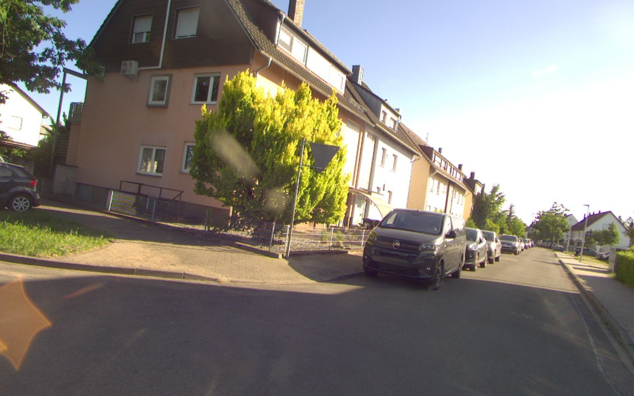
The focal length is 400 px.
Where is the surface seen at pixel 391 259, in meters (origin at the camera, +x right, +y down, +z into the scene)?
(1.75, 1.39, 9.31)

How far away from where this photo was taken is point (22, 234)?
8418mm

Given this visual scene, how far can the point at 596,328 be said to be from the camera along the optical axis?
8.00 meters

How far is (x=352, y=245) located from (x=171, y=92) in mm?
10205

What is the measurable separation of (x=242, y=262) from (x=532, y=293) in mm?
8337

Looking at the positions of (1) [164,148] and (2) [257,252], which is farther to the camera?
(1) [164,148]

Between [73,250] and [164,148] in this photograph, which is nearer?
[73,250]

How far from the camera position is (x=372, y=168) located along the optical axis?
89.3 feet

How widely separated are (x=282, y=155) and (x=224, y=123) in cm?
199

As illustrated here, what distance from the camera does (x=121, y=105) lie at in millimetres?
19582

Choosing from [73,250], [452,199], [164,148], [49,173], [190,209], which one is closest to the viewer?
[73,250]

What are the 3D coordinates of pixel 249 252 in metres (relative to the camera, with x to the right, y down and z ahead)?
(-1.71, 1.35, 10.23)

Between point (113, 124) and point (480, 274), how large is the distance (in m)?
17.9

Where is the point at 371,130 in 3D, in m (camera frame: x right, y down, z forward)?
(3.59, -4.25, 25.99)

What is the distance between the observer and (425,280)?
910 cm

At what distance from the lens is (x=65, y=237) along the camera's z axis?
850 cm

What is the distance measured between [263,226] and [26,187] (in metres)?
7.08

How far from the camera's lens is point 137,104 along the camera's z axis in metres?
19.0

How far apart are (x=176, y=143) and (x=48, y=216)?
7.03m

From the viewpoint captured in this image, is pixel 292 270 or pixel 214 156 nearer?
pixel 292 270

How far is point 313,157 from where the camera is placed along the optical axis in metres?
10.2

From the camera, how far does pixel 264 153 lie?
10.9 meters

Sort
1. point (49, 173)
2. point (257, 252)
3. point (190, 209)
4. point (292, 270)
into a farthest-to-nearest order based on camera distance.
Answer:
1. point (49, 173)
2. point (190, 209)
3. point (257, 252)
4. point (292, 270)
